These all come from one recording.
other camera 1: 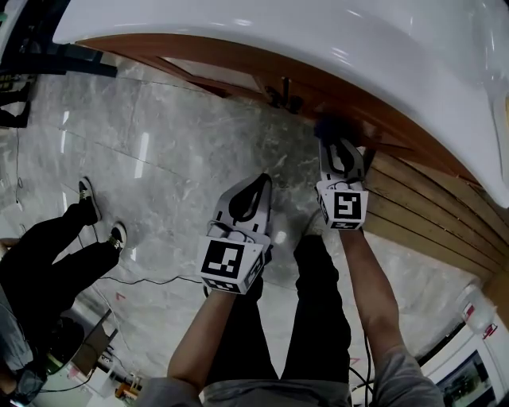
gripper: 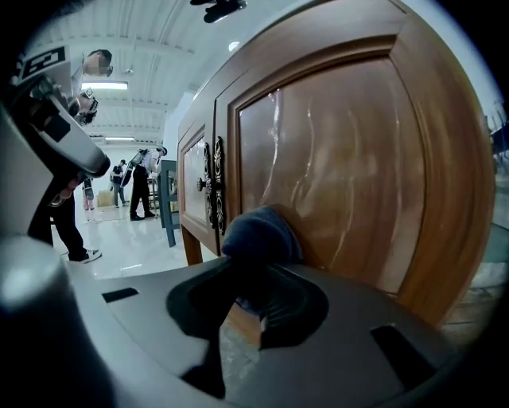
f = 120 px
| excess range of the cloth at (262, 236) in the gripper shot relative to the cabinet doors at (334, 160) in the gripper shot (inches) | 0.9 |
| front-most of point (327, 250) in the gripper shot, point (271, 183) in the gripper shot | point (327, 250) in the gripper shot |
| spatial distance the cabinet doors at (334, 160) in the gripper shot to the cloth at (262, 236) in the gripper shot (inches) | 3.3 |
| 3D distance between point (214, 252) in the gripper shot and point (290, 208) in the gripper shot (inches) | 6.8 |
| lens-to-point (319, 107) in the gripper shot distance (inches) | 3.0 |
